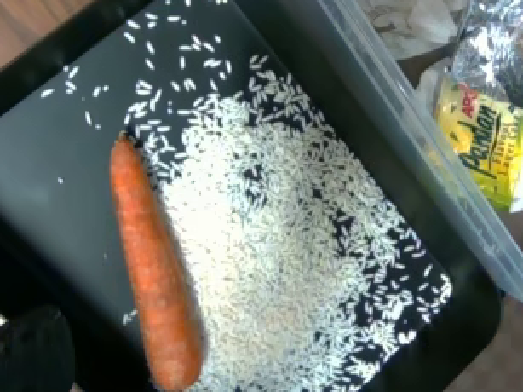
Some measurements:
The carrot located at column 159, row 287 less wide than 4 cm?
Answer:
yes
For this image, determine the depth of the carrot located at column 159, row 287.
Answer:
approximately 27.2 cm
Give me the longest visible dimension of the carrot located at column 159, row 287.
Answer:
approximately 12.8 cm
please estimate depth for the black tray located at column 26, row 275
Answer:
approximately 27.5 cm
